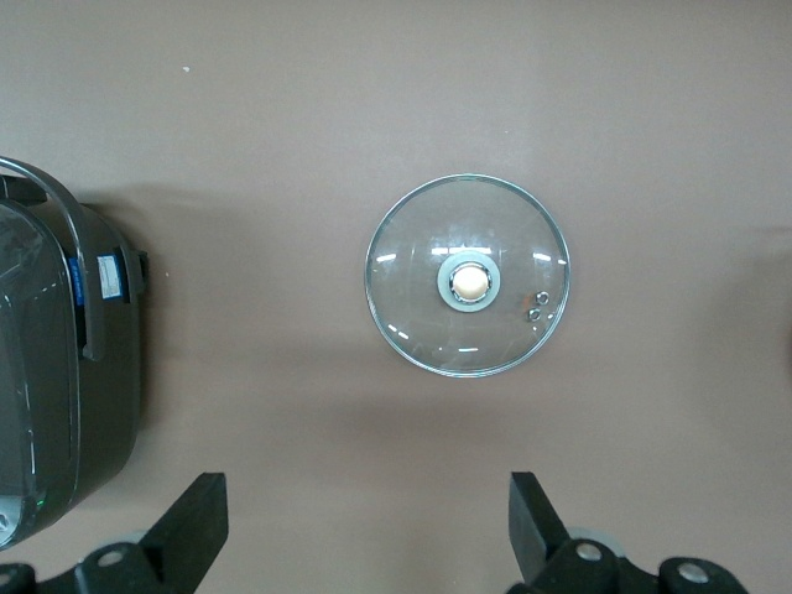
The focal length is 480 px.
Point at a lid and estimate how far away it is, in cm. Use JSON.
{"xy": [468, 259], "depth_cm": 53.3}
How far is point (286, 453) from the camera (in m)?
0.613
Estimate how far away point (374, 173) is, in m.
0.560
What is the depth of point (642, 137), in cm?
53.5
